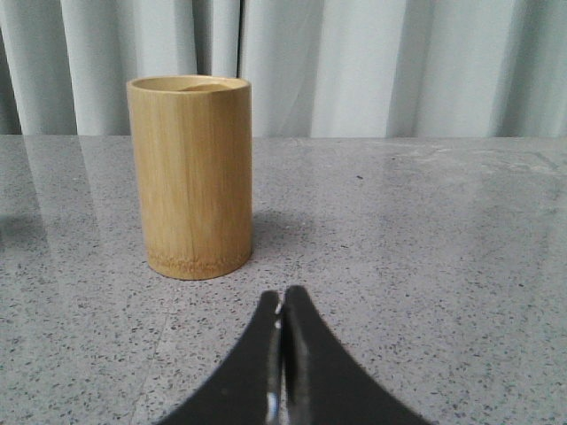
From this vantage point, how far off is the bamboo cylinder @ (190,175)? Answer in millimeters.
roughly 270 millimeters
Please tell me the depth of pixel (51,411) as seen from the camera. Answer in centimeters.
roughly 20.3 centimeters
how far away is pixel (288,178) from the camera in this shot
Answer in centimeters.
roughly 50.4 centimeters
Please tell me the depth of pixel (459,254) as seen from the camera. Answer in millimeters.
roughly 344 millimeters
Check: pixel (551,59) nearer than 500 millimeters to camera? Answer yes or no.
no
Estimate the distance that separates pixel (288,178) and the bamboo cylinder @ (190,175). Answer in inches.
roughly 9.6 inches
